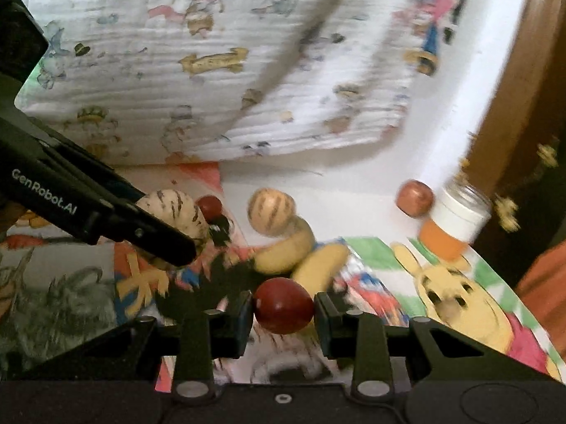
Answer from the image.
[request] In a NumPy image array indexed as img[row, col] with row 0 at the top, is the row index of the small red fruit at <283, 305> larger than that of the tan round fruit at <271, 208>?
[reply] Yes.
[request] With a depth crop keeping only points farther than some threshold, which of the small red fruit at <283, 305> or the tan round fruit at <271, 208> could be kept while the other is removed?
[reply] The tan round fruit.
